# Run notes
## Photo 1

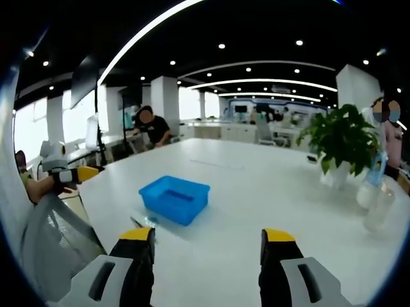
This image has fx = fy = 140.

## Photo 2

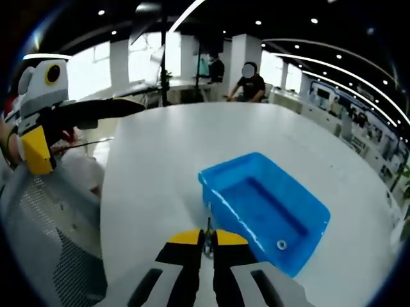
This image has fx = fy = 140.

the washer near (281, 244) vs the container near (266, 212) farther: the container
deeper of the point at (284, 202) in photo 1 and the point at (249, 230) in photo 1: the point at (284, 202) in photo 1
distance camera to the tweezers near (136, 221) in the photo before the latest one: 11.5in
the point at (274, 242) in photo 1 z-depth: 2.9in
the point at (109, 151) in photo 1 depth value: 93.0in
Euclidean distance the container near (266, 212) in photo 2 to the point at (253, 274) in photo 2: 6.2in
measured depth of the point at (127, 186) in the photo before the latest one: 18.2in
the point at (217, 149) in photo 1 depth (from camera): 37.9in
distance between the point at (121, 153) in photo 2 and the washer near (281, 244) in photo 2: 15.1in
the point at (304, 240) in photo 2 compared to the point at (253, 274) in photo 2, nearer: the point at (253, 274) in photo 2
